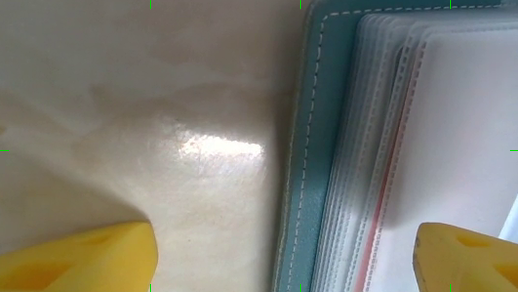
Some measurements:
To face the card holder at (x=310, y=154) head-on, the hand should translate 6 mm right and 21 mm up.
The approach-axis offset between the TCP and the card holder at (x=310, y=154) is 5 mm.
